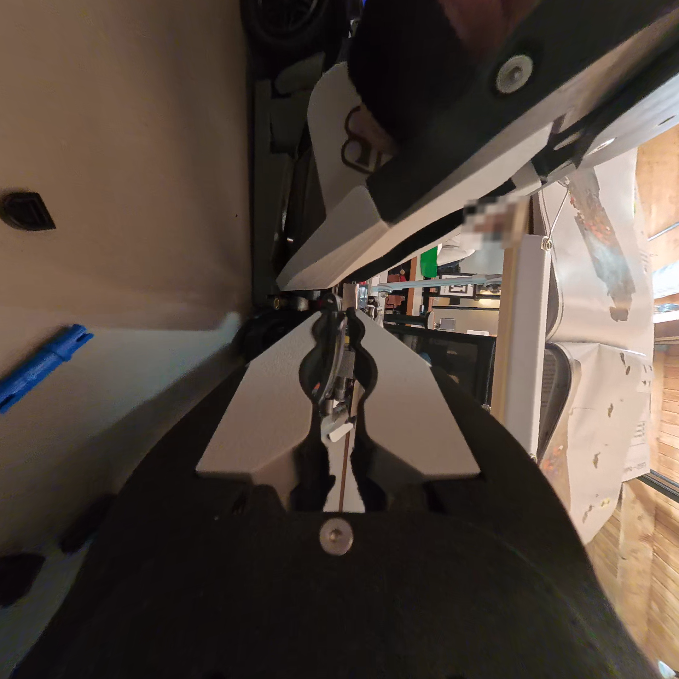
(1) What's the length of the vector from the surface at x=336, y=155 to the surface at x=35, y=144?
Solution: roughly 7.7 cm
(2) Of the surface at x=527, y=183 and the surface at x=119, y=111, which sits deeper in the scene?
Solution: The surface at x=527, y=183 is further.
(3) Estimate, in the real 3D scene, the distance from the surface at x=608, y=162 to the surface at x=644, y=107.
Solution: It's about 39.7 cm.
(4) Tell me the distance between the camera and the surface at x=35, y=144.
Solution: Estimated at 6.7 cm.
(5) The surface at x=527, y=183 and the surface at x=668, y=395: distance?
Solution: About 477.8 cm.
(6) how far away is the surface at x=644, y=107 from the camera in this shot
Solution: Approximately 6.4 cm.
